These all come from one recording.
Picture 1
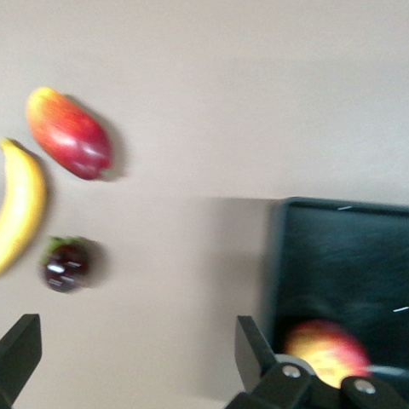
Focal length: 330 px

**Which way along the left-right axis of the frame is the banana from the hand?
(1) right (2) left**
2

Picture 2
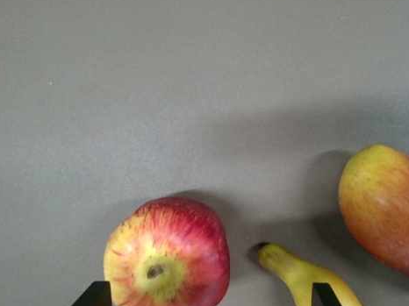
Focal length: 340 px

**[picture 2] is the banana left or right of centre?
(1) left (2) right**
2

